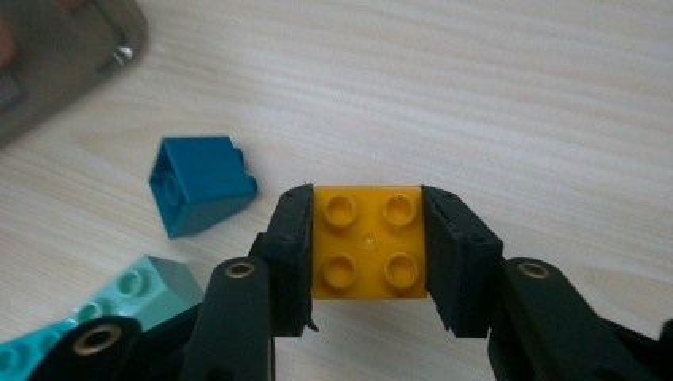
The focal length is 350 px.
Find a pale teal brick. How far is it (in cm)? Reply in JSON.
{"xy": [138, 289], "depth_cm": 11.7}
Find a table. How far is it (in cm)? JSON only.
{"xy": [515, 96], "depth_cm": 16.6}
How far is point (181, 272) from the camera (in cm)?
14.1
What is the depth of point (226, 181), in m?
0.14
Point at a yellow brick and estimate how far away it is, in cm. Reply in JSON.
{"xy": [367, 242], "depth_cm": 9.6}
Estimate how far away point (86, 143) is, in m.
0.17
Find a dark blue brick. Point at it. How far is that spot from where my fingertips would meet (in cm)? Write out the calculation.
Where the fingertips would meet: at (363, 210), depth ≈ 11.2 cm
Dark blue brick: at (199, 184), depth ≈ 13.3 cm
Forward = object depth - fingertip depth = 13.3 - 11.2 = 2.1 cm
Right of the fingertips ≈ -6.2 cm
Down from the fingertips ≈ -0.9 cm
Total distance = sqrt(forward^2 + right^2 + down^2) = sqrt(2.1^2 + (-6.2)^2 + (-0.9)^2) = 6.6 cm
